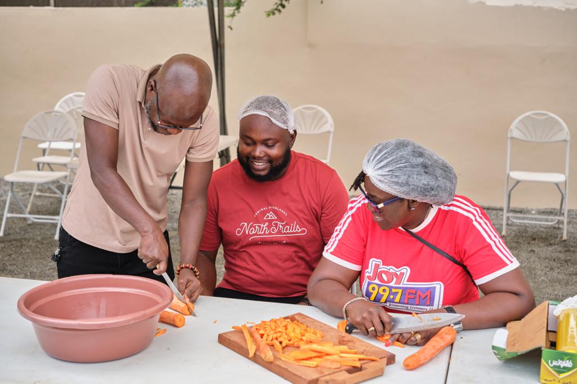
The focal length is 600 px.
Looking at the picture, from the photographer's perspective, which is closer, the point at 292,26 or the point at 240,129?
the point at 240,129

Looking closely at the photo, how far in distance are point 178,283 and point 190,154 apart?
0.56m

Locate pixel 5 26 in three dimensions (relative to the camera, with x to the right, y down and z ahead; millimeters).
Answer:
(-3774, -2216, 8023)

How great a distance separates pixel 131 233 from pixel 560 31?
5892 millimetres

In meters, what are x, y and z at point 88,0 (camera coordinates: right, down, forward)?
(-2.64, -2.53, 7.92)

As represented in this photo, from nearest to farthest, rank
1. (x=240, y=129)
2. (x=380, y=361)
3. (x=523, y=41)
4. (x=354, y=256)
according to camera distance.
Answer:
(x=380, y=361)
(x=354, y=256)
(x=240, y=129)
(x=523, y=41)

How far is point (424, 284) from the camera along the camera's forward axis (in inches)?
89.0

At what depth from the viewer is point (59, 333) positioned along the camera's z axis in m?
1.66

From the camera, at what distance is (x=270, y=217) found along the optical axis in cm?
284

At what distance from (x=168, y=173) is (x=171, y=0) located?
5.83 metres

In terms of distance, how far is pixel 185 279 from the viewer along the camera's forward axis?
2.37 meters

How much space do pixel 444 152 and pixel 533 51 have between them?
1483 millimetres

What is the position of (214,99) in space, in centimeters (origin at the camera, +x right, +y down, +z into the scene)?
(-94, -118, 766)

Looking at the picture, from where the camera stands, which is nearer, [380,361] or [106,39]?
[380,361]

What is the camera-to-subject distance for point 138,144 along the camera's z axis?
2.41m

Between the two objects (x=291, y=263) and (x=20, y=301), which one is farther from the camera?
(x=291, y=263)

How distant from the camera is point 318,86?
727 centimetres

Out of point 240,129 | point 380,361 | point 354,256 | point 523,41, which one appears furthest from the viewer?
point 523,41

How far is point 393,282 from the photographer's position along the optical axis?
2277 mm

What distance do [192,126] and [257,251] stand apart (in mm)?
699

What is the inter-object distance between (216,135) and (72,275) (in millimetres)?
856

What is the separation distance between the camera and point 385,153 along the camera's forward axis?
2191mm

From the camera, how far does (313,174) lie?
2932mm
